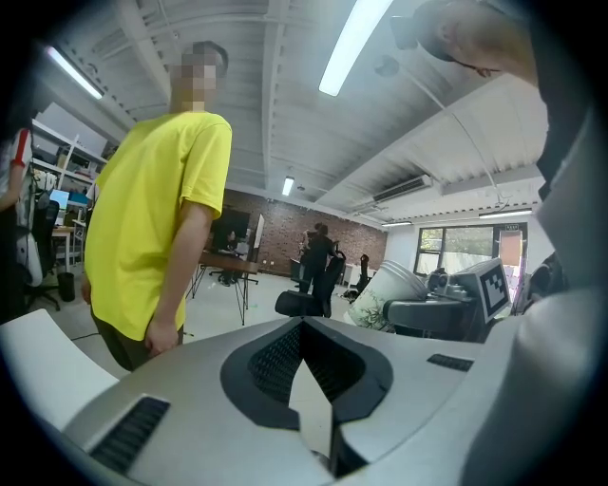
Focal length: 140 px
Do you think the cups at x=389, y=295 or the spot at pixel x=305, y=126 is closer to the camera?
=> The cups at x=389, y=295 sits closer.
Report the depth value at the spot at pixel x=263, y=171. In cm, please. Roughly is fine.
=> I'd say 344 cm.
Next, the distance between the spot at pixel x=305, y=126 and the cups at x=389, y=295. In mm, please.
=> 2509 mm or so.
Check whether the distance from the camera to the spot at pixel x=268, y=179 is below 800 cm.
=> Yes
